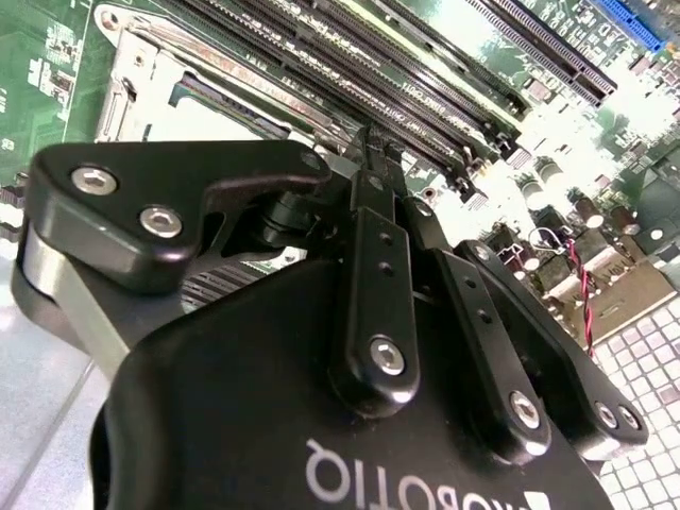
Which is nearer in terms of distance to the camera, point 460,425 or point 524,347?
point 460,425

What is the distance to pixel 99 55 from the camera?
0.463 feet

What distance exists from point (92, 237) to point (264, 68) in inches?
3.68

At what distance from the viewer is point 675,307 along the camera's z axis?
15.1 centimetres

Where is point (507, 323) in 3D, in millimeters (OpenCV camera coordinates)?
(45, 19, 113)

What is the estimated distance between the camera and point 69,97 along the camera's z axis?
0.494ft

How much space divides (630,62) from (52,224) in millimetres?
167

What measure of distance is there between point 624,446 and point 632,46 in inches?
4.74

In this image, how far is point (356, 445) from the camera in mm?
63

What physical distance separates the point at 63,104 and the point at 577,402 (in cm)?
18.6

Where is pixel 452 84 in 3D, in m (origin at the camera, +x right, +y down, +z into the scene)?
(0.038, -0.057, 0.141)

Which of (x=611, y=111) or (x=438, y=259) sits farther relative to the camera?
(x=611, y=111)

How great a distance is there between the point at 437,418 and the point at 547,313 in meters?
0.059

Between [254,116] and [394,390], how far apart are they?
0.378 feet

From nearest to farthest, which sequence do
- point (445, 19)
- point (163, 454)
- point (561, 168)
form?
point (163, 454) → point (445, 19) → point (561, 168)

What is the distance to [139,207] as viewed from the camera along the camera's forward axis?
75 millimetres

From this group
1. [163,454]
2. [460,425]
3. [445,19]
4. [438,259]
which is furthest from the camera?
[445,19]

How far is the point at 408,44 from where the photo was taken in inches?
5.26

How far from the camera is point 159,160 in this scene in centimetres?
8.8

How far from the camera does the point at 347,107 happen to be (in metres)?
0.148

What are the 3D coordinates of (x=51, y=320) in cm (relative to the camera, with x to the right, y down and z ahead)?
(-5.7, 1.3, 8.3)

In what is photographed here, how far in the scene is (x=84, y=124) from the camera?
15.7cm
